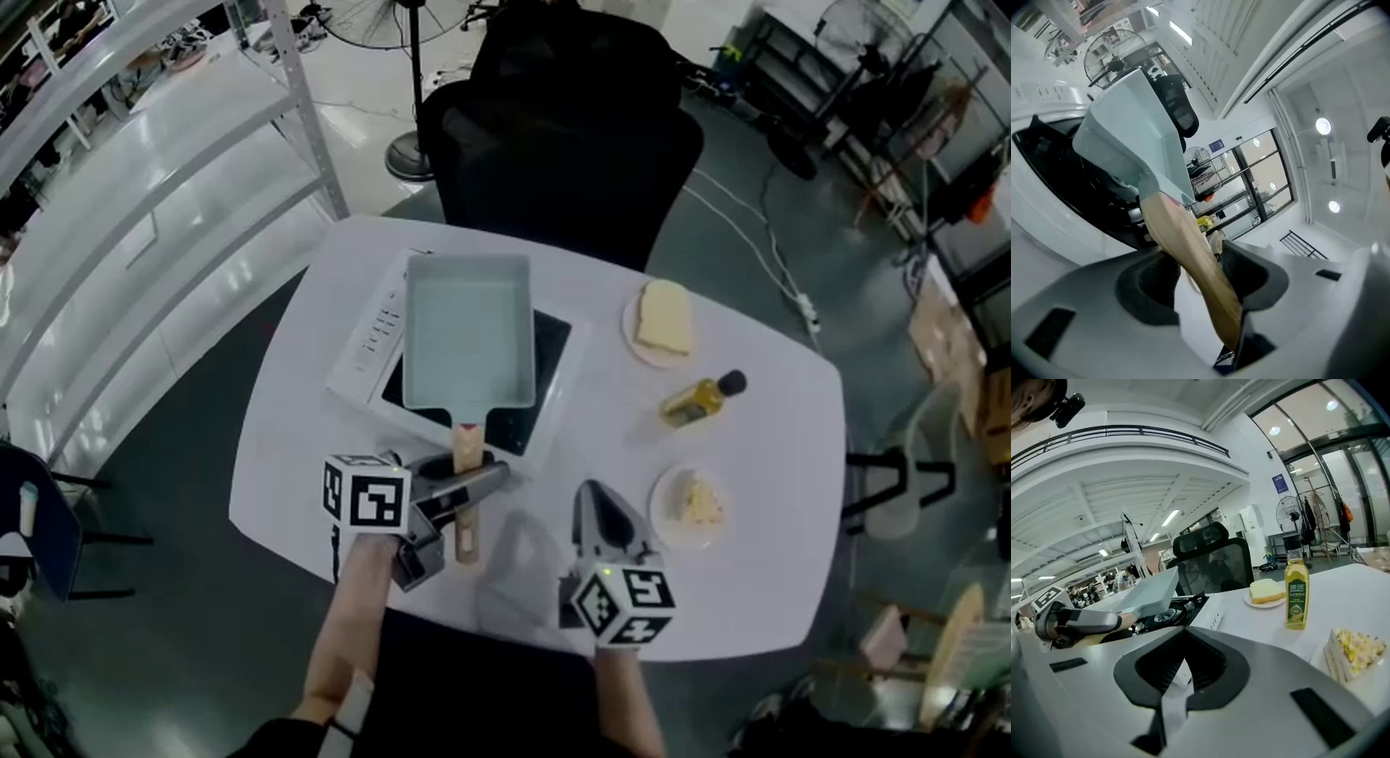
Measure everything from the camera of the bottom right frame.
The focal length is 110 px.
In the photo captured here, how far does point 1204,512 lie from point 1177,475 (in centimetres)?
232.2

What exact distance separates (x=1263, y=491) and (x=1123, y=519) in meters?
3.270

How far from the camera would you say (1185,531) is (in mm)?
4633

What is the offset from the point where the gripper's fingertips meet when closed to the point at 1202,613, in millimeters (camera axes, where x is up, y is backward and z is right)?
(-53, -158, 28)

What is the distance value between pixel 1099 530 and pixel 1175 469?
153.9cm

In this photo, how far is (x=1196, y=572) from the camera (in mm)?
678

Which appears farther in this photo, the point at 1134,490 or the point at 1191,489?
the point at 1191,489

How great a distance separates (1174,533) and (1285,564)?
4.079 meters

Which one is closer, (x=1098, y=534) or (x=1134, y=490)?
(x=1098, y=534)

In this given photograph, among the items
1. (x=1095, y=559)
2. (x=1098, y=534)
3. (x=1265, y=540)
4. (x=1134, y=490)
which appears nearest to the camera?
(x=1098, y=534)

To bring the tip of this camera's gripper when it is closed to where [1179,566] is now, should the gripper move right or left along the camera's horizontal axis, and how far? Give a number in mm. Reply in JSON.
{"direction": "left", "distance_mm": 109}

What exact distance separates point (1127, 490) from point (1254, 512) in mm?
3004

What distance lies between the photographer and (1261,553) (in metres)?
2.980

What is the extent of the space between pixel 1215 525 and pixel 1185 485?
8.527ft

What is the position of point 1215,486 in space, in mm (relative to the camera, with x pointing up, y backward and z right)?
(2465, -2950, 507)

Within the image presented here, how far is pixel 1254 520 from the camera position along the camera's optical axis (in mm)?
2740

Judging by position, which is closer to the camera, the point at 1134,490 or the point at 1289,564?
the point at 1289,564

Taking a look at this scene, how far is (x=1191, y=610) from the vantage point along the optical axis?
301 millimetres

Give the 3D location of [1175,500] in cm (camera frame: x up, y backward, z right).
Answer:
(204.7, -302.4, -70.2)

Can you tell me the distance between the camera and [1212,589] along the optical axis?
645 millimetres

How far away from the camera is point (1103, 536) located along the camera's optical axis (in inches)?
47.02

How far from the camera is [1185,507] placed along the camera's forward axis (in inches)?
148.05

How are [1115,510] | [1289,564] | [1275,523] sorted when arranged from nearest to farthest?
1. [1289,564]
2. [1115,510]
3. [1275,523]

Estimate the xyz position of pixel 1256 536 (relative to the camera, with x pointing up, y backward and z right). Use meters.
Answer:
(0.852, -2.886, 1.549)

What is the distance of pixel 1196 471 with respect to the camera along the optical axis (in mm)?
1747

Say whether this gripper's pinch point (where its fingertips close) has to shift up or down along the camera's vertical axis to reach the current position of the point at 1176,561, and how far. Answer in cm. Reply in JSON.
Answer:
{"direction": "up", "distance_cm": 10.6}

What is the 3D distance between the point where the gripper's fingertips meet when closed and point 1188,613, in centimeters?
20.0
